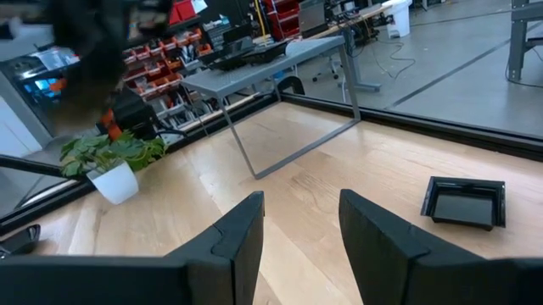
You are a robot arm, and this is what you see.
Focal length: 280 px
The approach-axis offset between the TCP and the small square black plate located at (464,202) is 0.138 metres.
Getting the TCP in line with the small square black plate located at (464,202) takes 0.177 metres to the right and 0.082 metres down.
